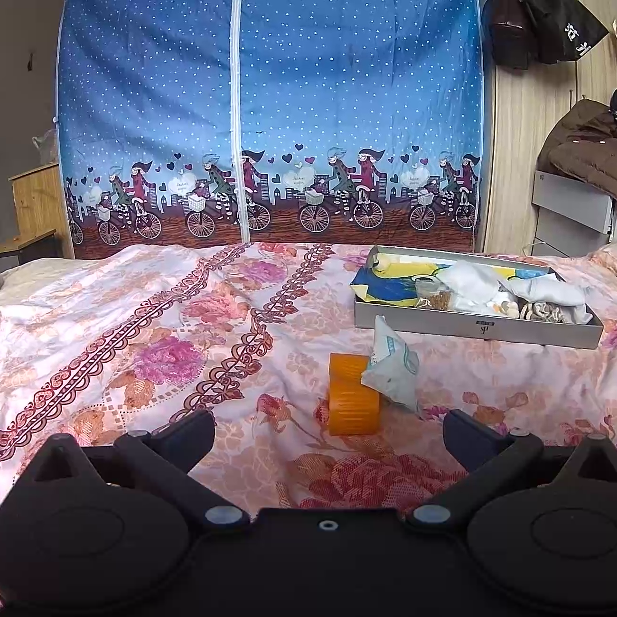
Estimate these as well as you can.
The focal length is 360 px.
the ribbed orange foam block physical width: 41 mm
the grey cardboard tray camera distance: 407 mm
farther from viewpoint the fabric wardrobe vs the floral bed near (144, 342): The fabric wardrobe
